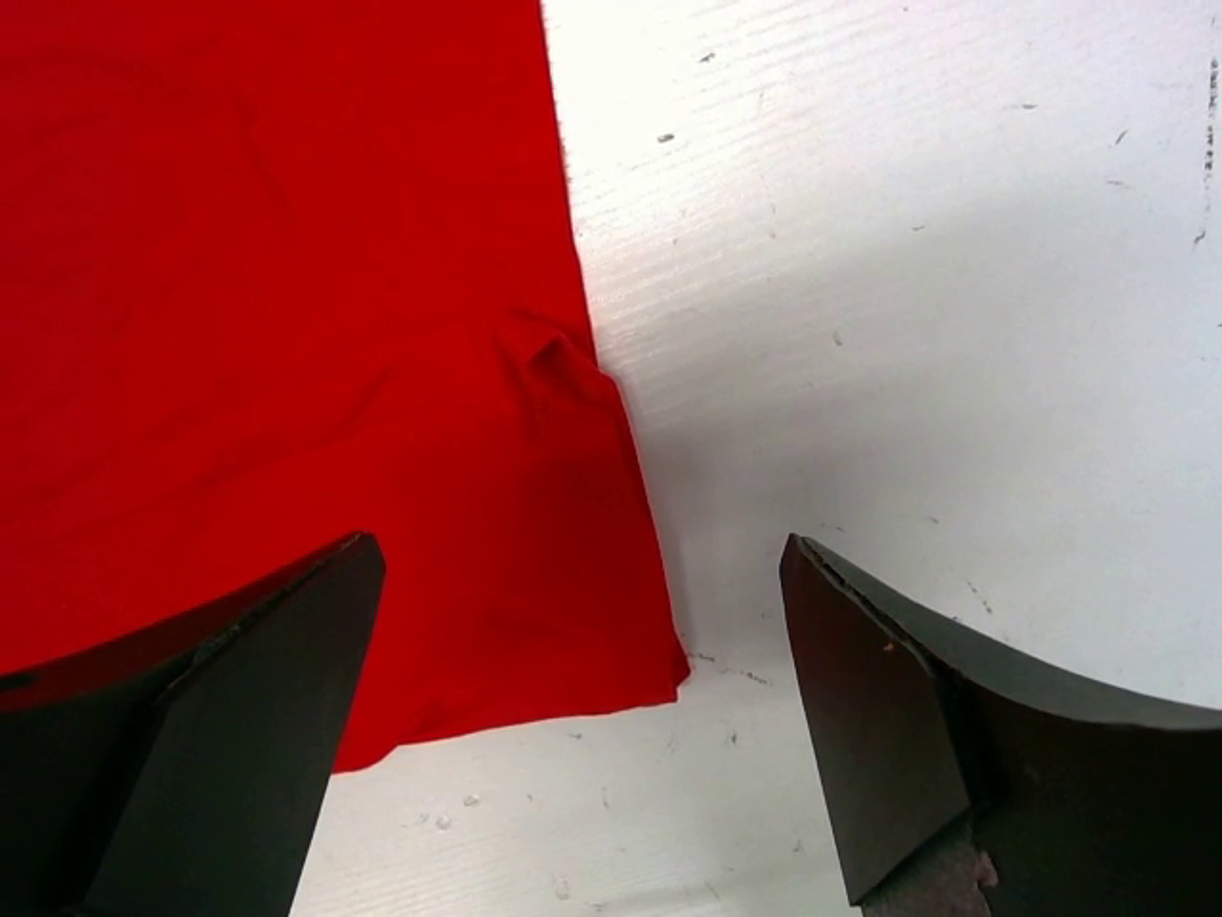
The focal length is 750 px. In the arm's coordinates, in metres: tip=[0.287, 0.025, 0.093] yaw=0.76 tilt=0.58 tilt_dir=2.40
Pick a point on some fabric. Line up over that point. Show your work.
Fabric: pixel (294, 325)
Where the gripper would land: (604, 445)
Error right in the picture ≈ -0.091 m
Error up in the picture ≈ 0.035 m
Picture right, in the arm's axes = (cos(yaw), sin(yaw)) = (cos(0.76), sin(0.76)) = (0.725, 0.689)
Picture up, in the arm's axes = (-sin(yaw), cos(yaw)) = (-0.689, 0.725)
Move = error right × picture right + error up × picture up = -0.091 × (0.725, 0.689) + 0.035 × (-0.689, 0.725) = (-0.090, -0.037) m
Target = tip + move = (0.287, 0.025) + (-0.090, -0.037) = (0.197, -0.012) m
Distance to move = √((-0.090)² + (-0.037)²) = 0.097 m
Lined up to begin with (within 0.02 m)? 0.097 ≥ 0.02, so no
